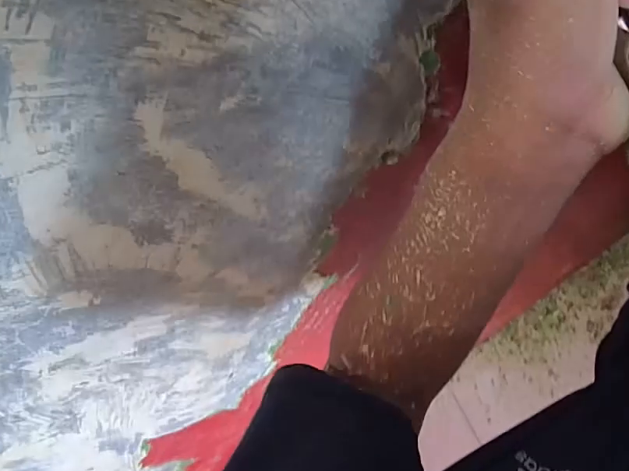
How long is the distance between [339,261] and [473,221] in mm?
200

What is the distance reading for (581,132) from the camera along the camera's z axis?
13.7 cm

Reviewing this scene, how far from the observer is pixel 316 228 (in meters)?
0.33

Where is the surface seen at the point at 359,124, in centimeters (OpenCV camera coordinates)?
(2.2, -6.1, 25.7)

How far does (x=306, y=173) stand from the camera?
0.895 feet

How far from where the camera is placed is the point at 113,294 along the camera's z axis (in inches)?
11.02

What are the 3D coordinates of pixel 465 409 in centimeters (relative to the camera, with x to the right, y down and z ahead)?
(36.9, 43.2, 109.4)

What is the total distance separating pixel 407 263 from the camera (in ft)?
0.73

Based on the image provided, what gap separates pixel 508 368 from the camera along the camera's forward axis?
971mm

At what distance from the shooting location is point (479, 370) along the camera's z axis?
3.418 feet

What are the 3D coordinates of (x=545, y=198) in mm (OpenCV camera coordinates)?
(87, -16, 168)

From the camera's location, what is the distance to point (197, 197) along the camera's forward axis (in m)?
0.25

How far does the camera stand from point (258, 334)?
0.44m
